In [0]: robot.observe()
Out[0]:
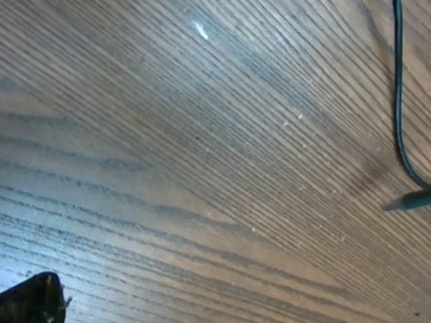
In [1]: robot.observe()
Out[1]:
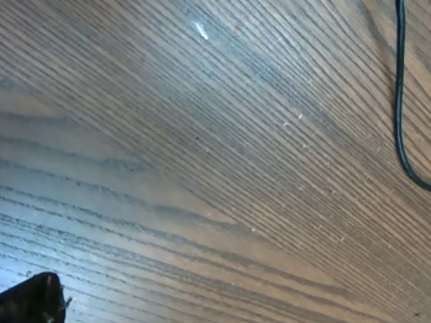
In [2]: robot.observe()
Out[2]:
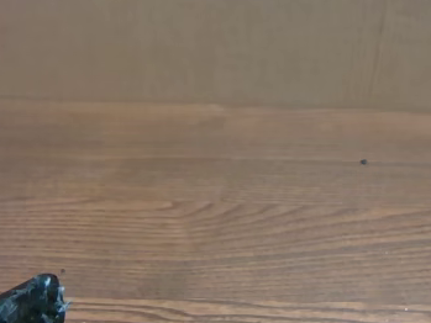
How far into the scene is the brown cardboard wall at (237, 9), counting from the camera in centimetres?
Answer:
55.9 cm
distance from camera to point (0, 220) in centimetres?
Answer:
40.2 cm
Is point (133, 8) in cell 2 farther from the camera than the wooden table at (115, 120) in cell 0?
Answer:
yes
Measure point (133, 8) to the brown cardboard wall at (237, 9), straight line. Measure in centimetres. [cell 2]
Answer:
14.8 cm
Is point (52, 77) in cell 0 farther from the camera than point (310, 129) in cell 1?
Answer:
no
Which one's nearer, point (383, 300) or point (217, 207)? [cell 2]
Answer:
point (383, 300)
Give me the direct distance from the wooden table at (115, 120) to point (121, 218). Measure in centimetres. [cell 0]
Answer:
5.9 cm
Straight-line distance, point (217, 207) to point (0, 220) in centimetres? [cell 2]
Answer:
20.3 cm
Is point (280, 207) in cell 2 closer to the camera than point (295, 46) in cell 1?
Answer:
no
